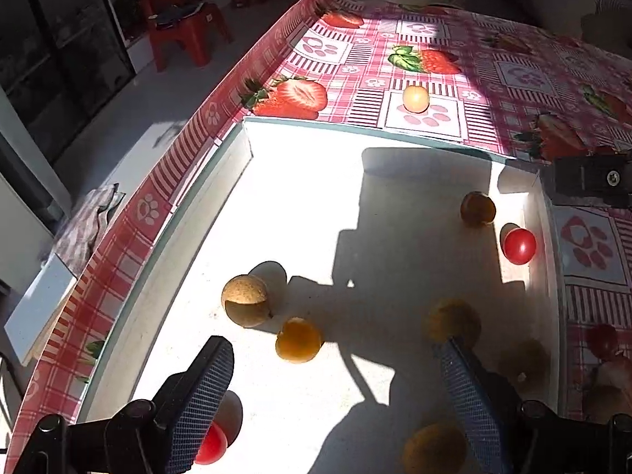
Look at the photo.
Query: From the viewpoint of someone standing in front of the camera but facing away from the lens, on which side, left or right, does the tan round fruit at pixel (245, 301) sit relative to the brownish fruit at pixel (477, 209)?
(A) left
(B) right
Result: A
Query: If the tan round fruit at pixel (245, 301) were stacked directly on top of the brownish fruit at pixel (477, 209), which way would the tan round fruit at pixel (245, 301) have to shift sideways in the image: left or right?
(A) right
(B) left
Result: A
